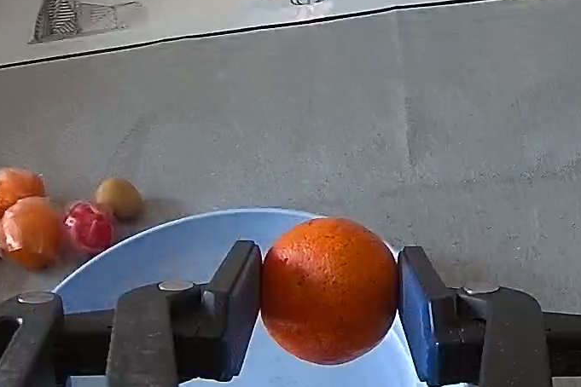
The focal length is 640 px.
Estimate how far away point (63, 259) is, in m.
0.335
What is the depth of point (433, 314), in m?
0.100
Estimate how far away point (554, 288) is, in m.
0.274
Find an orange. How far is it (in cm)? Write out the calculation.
Position in the image: (328, 277)
Endpoints: (326, 364), (332, 218)
Span in pixels = √((332 - 326)² + (364 - 218)²) = 146 px
True span ≈ 3.2 cm
Distance = focal length · true span / span in pixels = 640 · 3.2 / 146 = 14.0 cm
